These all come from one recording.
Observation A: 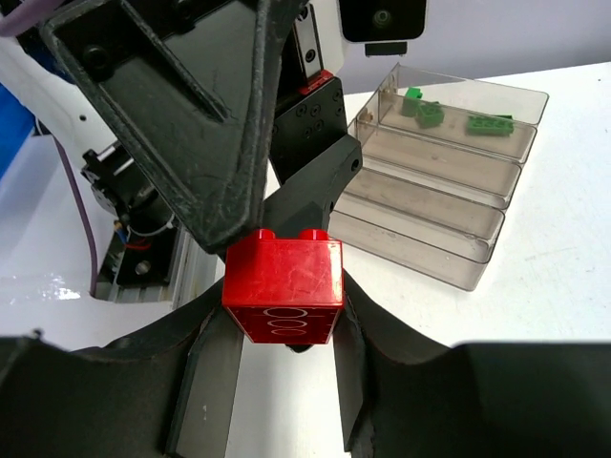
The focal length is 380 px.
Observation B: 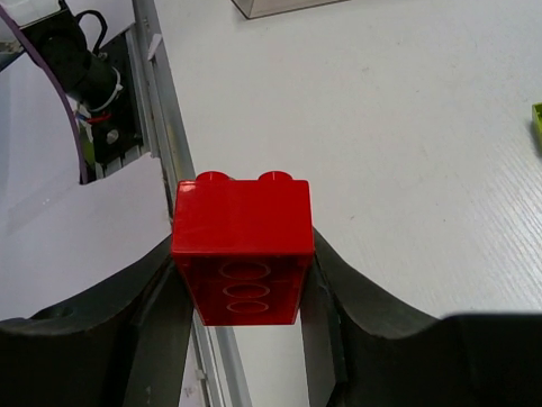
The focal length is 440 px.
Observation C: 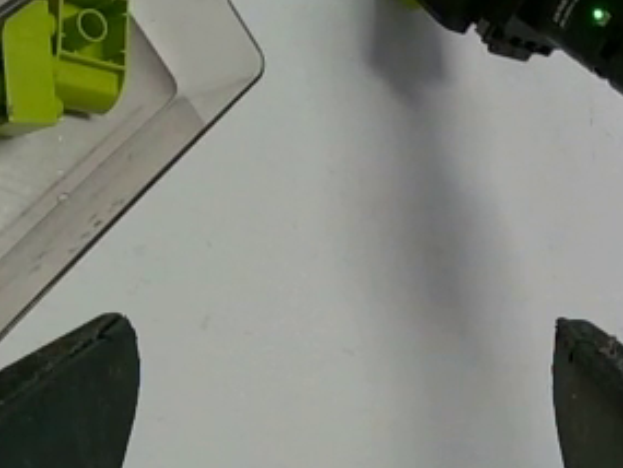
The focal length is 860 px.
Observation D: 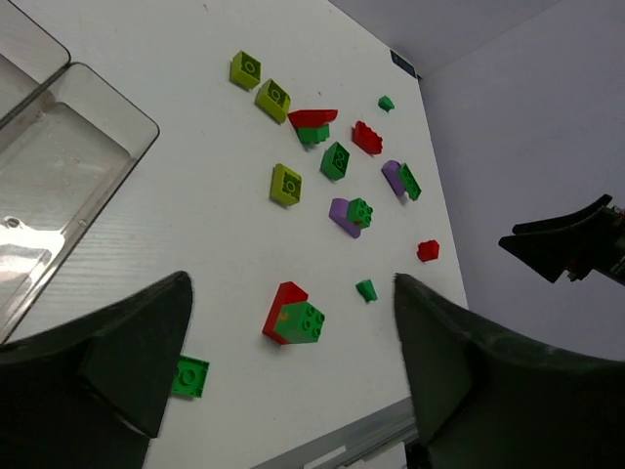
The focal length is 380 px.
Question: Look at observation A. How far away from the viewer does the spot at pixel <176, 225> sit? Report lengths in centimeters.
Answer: About 52.1 cm from the camera.

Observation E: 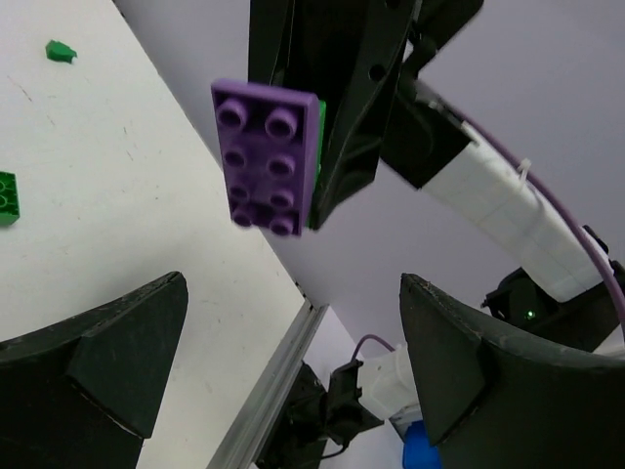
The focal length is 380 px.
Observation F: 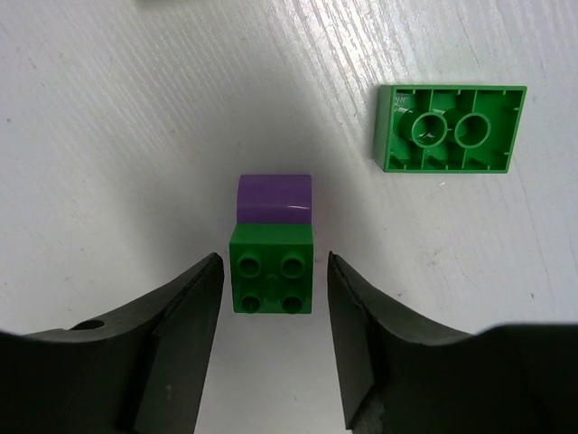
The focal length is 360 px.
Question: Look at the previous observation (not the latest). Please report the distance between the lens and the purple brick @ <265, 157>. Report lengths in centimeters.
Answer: I'd estimate 13.3 cm.

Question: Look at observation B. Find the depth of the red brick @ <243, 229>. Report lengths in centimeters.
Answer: Estimated at 9.9 cm.

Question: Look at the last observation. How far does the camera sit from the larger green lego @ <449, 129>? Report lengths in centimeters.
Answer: It's about 13.2 cm away.

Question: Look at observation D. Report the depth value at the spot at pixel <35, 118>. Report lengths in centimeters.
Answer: About 30.8 cm from the camera.

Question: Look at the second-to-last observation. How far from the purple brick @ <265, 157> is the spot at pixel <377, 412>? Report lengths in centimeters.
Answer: It comes to 44.5 cm.

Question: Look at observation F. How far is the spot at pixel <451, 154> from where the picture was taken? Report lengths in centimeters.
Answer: Around 13.8 cm.

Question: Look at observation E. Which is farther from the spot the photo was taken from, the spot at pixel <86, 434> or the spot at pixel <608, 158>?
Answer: The spot at pixel <608, 158>, it's more distant.

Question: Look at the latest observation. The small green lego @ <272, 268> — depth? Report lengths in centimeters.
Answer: Roughly 13.3 cm from the viewpoint.

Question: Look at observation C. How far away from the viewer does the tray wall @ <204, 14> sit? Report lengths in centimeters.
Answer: The depth is 37.0 cm.

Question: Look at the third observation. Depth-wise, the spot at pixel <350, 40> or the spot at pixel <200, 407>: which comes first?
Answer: The closer one is the spot at pixel <200, 407>.

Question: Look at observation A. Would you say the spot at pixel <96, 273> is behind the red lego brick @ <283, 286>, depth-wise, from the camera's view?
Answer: yep

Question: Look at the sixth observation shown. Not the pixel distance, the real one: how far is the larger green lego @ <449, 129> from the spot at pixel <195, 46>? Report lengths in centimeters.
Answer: The distance is about 10.4 cm.

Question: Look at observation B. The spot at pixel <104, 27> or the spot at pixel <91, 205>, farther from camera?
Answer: The spot at pixel <104, 27> is further away.

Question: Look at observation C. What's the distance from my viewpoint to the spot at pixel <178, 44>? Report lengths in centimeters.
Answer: It's roughly 39.4 cm from the lens.

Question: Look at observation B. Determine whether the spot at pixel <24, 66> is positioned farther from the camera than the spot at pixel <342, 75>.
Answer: yep

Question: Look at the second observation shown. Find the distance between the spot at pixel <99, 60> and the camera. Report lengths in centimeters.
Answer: The spot at pixel <99, 60> sits about 53.2 cm away.

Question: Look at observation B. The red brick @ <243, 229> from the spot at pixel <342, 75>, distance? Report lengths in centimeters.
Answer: The distance is about 35.3 cm.

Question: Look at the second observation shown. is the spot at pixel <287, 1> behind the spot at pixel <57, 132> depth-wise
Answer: nope

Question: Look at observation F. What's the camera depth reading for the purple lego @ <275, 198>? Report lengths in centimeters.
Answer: Looks like 14.9 cm.

